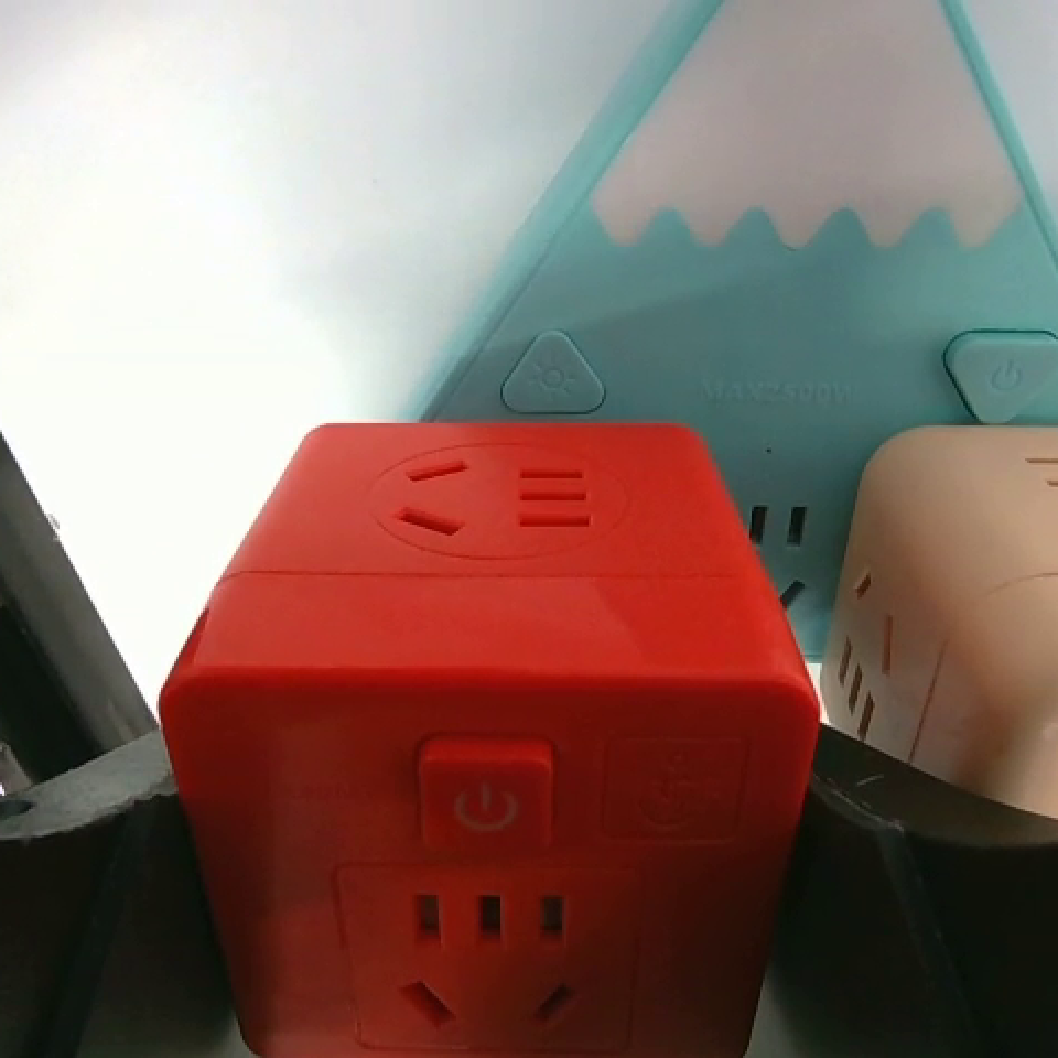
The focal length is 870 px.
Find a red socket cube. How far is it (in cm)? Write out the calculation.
Position in the image: (490, 640)
Endpoints: (166, 740), (814, 740)
Apparent size = 814 - 166 = 648 px
Physical size ≈ 5.9 cm
Depth = focal length × physical size / apparent size = 870 × 5.9 / 648 = 7.9 cm
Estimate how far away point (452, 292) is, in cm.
15.7
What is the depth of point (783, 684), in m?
0.075
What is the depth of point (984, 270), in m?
0.141
